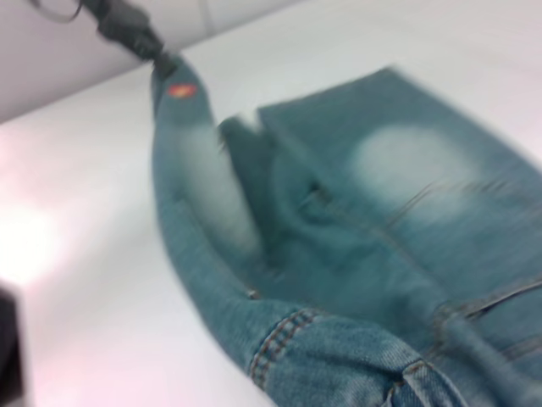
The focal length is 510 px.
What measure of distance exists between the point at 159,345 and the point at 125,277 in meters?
0.097

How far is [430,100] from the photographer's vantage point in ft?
1.875

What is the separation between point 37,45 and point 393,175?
0.618 metres

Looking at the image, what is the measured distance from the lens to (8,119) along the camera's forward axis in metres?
0.850

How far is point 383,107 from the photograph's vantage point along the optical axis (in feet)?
1.923

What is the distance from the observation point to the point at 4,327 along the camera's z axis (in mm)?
461

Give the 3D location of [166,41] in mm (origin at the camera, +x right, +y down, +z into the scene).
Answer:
(-188, -279, 885)

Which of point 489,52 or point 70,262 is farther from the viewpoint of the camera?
point 489,52

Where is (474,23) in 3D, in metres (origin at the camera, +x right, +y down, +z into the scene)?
(0.261, -0.239, 0.682)

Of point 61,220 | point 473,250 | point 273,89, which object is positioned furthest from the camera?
point 273,89

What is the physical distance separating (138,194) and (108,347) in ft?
0.675

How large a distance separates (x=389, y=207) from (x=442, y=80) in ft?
0.733

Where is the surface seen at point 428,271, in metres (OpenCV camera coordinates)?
(0.113, 0.050, 0.383)

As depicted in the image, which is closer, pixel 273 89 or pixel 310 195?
pixel 310 195

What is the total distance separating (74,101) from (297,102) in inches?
15.69

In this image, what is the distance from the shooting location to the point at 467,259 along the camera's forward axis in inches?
15.17

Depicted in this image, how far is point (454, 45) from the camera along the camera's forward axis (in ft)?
2.121

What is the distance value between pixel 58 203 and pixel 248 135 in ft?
0.771

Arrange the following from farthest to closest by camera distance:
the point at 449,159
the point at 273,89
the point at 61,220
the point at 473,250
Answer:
the point at 273,89, the point at 61,220, the point at 449,159, the point at 473,250

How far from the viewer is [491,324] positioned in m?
0.337

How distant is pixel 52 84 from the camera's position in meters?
0.845

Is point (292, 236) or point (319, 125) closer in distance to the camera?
point (292, 236)

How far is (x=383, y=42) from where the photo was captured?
0.712 m
